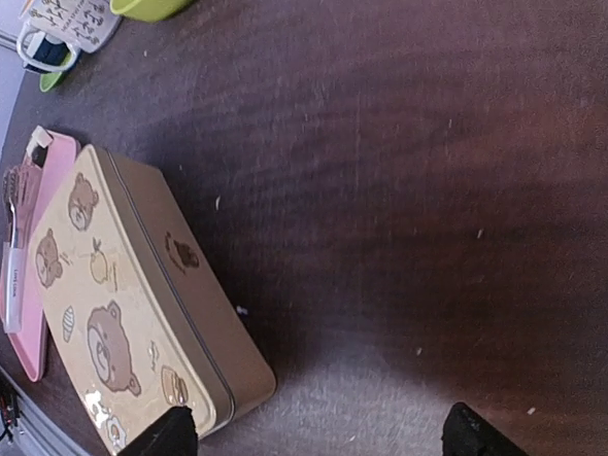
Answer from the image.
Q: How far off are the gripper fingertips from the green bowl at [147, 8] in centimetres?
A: 33.1 centimetres
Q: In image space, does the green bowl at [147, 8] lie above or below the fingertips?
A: above
